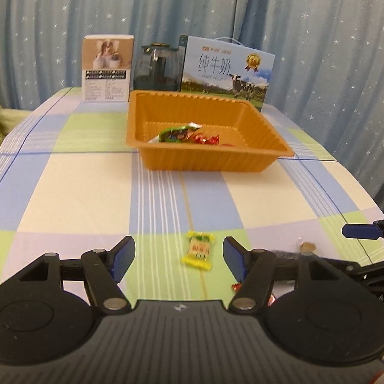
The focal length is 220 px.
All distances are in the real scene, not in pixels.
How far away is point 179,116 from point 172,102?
0.04 meters

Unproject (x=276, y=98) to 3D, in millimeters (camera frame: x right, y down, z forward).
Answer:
(358, -387, 815)

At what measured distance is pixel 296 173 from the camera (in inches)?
16.60

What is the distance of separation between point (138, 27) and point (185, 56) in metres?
0.38

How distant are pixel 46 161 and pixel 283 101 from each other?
87.0 cm

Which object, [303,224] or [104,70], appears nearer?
[303,224]

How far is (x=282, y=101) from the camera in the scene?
0.82m

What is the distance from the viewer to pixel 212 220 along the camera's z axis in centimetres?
28.8

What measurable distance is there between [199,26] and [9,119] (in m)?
1.01

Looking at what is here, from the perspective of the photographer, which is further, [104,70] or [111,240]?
[104,70]

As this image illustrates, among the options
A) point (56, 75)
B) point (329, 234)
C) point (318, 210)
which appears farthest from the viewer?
point (56, 75)

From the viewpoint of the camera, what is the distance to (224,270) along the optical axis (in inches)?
9.16

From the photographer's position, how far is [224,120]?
486 mm

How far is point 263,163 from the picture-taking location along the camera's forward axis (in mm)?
362

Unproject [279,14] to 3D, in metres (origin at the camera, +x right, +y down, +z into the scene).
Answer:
(0.340, -0.653, 0.574)

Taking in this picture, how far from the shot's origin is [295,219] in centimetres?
31.8

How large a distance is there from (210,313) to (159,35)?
3.037 ft

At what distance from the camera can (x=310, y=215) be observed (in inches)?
12.98

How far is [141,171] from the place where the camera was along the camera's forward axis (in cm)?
33.7

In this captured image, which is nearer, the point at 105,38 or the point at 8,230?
the point at 8,230

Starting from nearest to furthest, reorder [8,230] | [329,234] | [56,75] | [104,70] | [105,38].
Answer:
[8,230] < [329,234] < [105,38] < [104,70] < [56,75]

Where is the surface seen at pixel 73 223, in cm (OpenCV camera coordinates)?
(-14.4, 3.9, 23.9)

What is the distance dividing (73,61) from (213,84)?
684 mm
